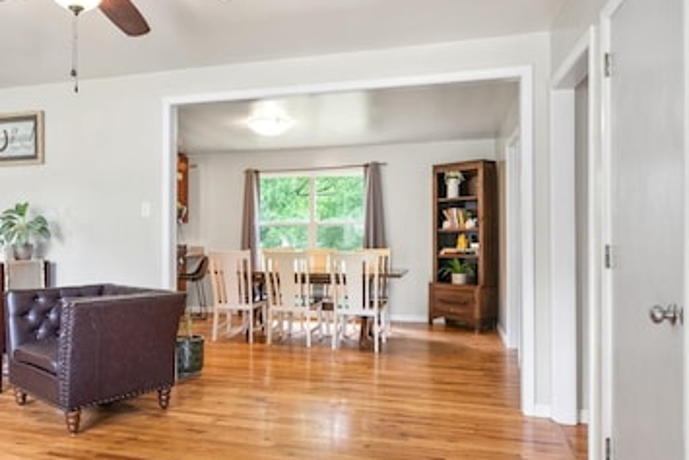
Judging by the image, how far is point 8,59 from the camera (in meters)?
3.66

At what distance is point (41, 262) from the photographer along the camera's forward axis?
424 cm

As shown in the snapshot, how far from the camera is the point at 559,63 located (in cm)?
321

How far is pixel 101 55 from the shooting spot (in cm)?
368

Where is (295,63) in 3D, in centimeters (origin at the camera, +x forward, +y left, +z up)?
(391, 37, 119)

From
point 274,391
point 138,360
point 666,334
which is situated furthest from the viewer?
point 274,391

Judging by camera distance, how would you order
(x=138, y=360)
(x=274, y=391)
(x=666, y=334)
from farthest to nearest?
(x=274, y=391) → (x=138, y=360) → (x=666, y=334)

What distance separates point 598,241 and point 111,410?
111 inches

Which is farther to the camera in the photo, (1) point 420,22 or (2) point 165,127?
(2) point 165,127

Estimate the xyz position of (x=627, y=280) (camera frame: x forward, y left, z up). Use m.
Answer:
(2.07, -0.98, -0.18)

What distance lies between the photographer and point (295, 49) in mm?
3732

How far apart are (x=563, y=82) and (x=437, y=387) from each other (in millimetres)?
2171

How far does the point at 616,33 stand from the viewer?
2.21 m

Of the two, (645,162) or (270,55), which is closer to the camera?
(645,162)

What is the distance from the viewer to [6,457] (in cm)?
250

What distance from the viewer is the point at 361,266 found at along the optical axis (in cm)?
521

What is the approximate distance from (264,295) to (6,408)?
3.08 meters

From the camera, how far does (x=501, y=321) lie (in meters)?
6.43

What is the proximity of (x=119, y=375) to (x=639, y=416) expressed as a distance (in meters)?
2.51

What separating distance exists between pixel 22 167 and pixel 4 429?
7.77ft

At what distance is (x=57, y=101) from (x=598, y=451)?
438 cm

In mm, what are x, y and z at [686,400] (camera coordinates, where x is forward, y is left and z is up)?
(1596, -901, -458)

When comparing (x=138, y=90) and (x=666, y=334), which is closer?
(x=666, y=334)
